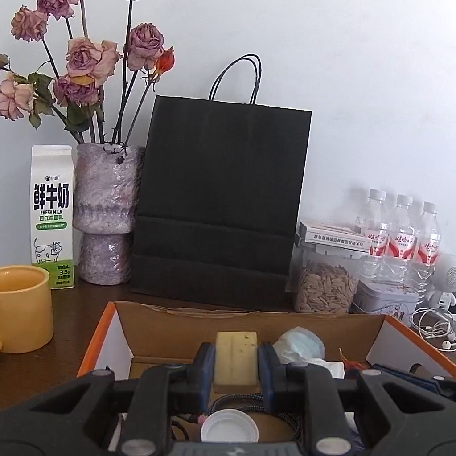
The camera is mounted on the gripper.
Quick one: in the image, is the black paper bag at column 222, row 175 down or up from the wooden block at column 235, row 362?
Up
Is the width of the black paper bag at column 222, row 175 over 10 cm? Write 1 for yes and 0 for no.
1
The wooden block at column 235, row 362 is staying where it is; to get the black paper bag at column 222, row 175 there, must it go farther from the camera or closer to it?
Closer
